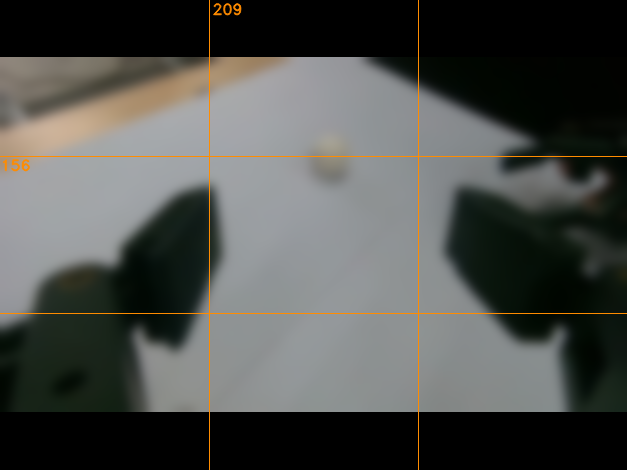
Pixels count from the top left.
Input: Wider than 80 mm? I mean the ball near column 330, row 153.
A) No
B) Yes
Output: A
